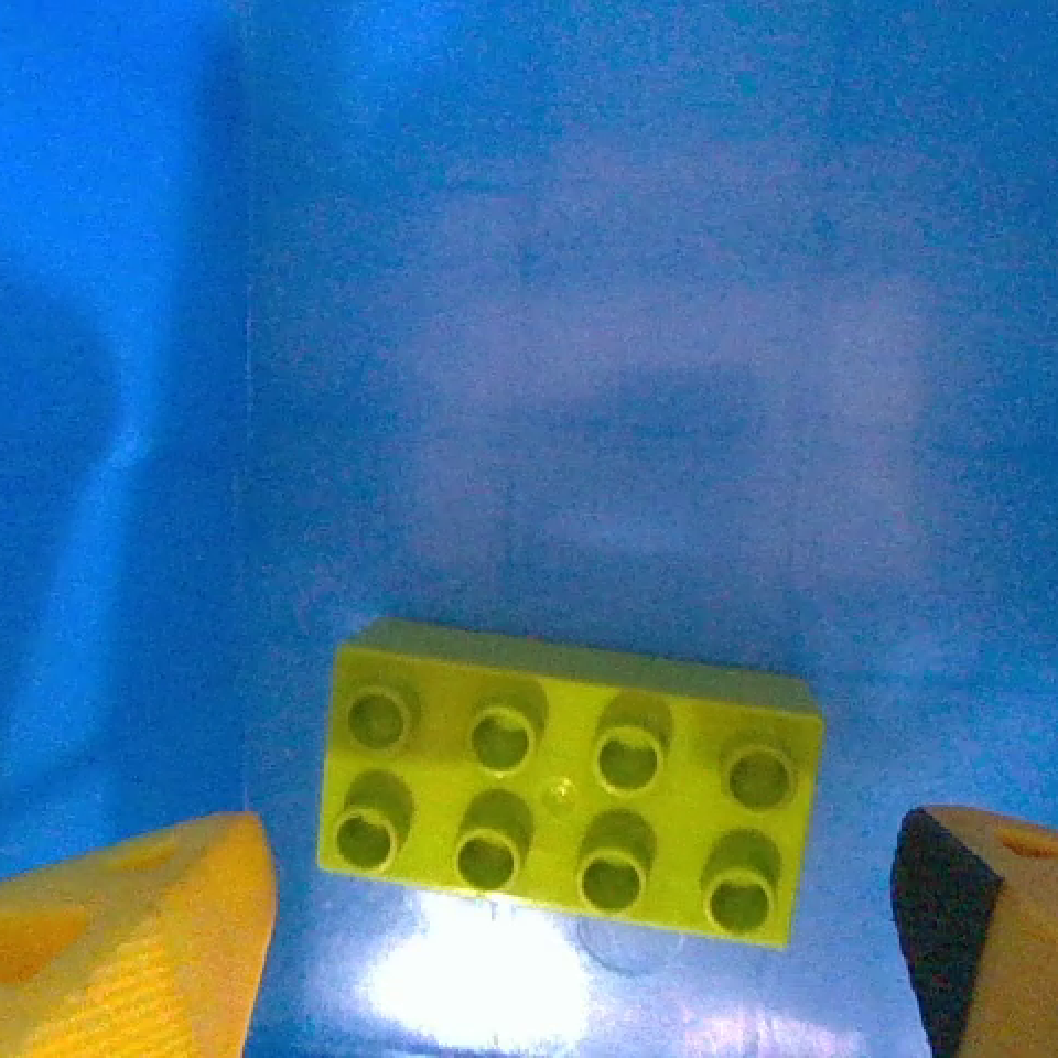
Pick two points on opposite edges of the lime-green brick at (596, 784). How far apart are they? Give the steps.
Real span ~ 6.6 cm
Endpoints: (326, 743), (809, 817)
Apparent span = sqrt((809 - 326)**2 + (817 - 743)**2) = 489 px
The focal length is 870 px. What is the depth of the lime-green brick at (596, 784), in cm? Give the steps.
Distance from the camera = focal length * real span / apparent span = 870 * 6.6 / 489 = 11.7 cm
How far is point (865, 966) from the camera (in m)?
0.139
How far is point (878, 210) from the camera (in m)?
0.126
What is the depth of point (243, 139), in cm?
13.4
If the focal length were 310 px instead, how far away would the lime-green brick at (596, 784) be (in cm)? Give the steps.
Distance from the camera = focal length * real span / apparent span = 310 * 6.6 / 489 = 4.2 cm
